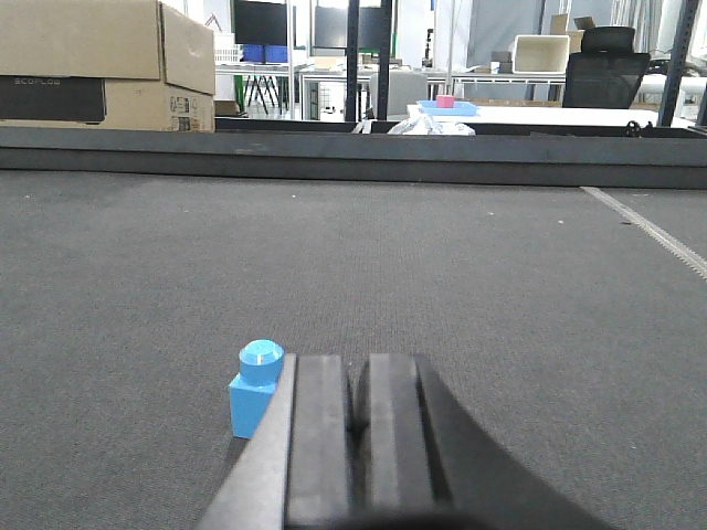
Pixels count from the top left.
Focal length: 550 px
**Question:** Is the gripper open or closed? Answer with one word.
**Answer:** Closed

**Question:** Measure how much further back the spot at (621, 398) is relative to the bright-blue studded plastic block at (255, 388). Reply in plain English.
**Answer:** Just about 2.2 inches.

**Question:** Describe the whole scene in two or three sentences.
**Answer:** A grey gripper reaches in from the bottom of the view over a flat, dark grey surface, with a small bright-blue block bearing a round stud beside it. Beyond the far edge of the surface is a cluttered room with a large cardboard box on the left, a black office chair on the right, and desks with monitors behind. A light-coloured strip runs diagonally along the right side of the surface.

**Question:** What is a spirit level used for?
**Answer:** It is used to check whether a surface is perfectly horizontal or vertical.

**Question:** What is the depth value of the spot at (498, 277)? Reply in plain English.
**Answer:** Around 22.5 inches.

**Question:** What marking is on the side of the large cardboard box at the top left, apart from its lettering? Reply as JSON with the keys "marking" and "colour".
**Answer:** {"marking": "wide rectangular band", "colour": "black"}

